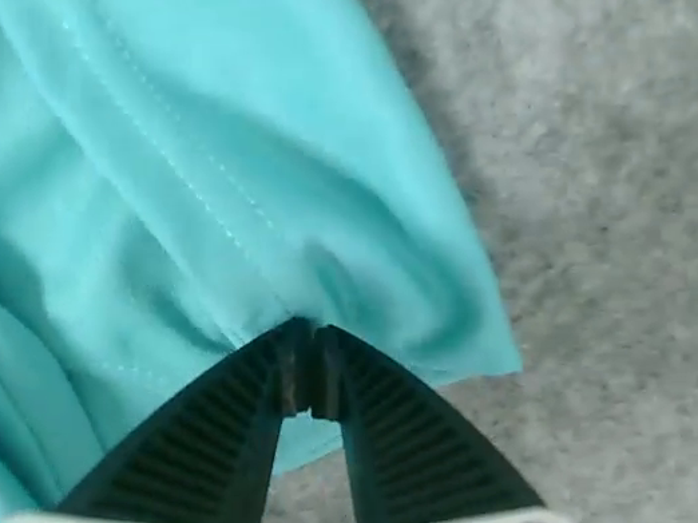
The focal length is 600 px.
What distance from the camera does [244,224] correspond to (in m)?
0.12

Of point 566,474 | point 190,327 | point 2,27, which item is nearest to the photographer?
point 2,27

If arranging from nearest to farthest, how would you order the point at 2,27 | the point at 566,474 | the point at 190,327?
1. the point at 2,27
2. the point at 190,327
3. the point at 566,474

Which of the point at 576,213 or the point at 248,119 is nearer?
the point at 248,119

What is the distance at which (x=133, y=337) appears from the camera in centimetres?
13.3

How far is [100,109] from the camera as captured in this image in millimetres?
113

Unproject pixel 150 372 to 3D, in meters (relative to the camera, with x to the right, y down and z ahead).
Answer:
(-0.045, 0.025, 0.137)

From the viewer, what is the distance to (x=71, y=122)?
11.3 centimetres

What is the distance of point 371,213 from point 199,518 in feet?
0.21

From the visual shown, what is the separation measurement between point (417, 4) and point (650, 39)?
0.05 metres

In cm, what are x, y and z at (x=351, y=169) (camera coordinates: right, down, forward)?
(0.0, -1.8, 11.8)

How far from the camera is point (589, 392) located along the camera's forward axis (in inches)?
6.18

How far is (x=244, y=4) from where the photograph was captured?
10.6cm

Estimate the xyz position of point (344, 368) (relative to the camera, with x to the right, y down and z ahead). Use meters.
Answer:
(-0.001, 0.021, 0.117)

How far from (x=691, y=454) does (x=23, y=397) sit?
169 millimetres

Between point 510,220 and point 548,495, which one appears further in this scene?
point 548,495

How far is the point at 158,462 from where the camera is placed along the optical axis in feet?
0.29

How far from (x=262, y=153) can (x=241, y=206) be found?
12 mm

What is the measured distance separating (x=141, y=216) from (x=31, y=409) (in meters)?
0.05

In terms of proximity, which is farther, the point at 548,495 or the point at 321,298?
the point at 548,495

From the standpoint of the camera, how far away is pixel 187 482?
87 mm

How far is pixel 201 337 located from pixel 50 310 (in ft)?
0.10

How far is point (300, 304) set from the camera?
12.9cm
